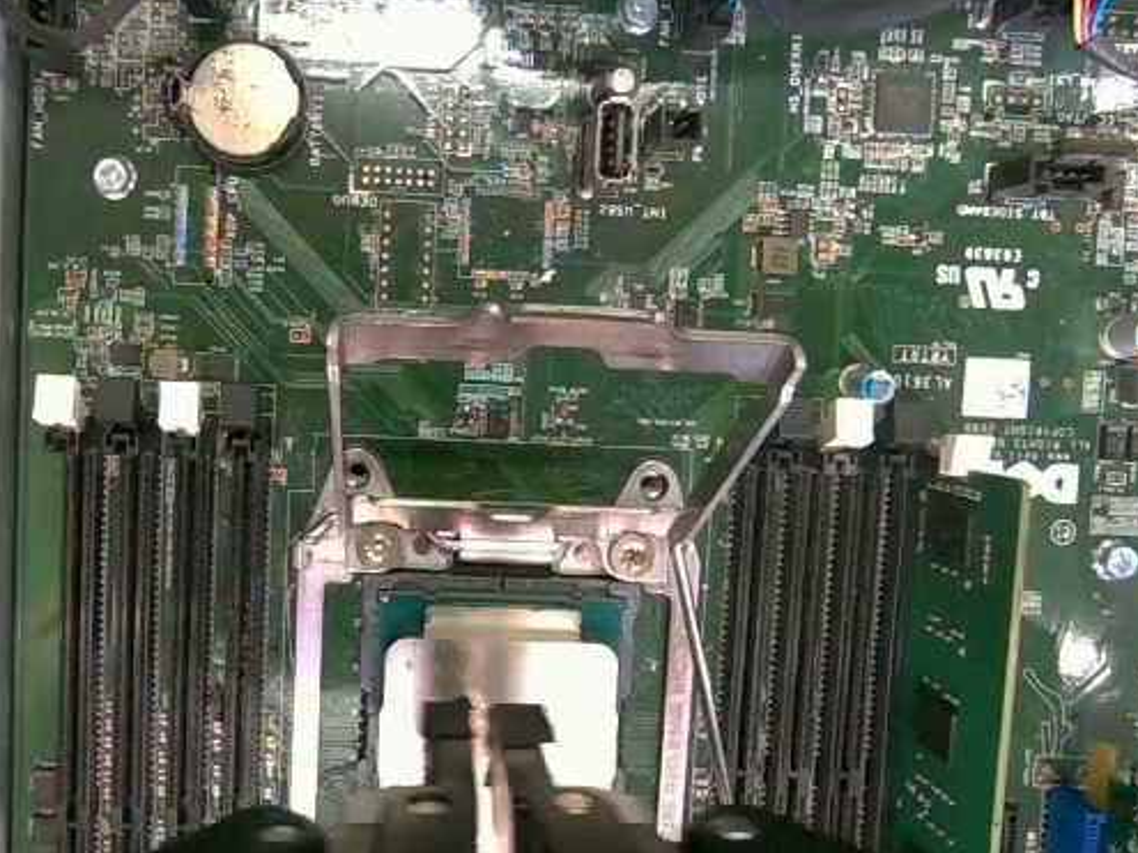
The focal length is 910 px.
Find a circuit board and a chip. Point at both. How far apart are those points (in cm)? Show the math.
Circuit board: at (927, 208), depth: about 17.3 cm
Chip: at (902, 93), depth: about 17.2 cm
Gap in the image plane: about 2.2 cm
Depth gap = 17.3 - 17.2 = 0.1 cm
Distance = sqrt(gap in the image plane^2 + depth gap^2) = sqrt(2.2^2 + 0.1^2) = 2.2 cm
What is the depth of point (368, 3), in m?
0.167
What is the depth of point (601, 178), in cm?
15.8
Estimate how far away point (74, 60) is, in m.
0.164
